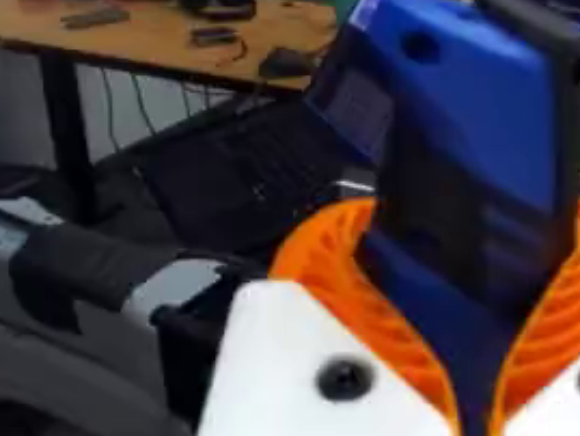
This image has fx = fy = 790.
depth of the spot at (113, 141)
3.12m
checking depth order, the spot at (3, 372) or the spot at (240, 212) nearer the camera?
The spot at (3, 372)
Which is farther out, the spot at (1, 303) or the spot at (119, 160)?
The spot at (119, 160)
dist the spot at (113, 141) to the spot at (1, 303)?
2.68m
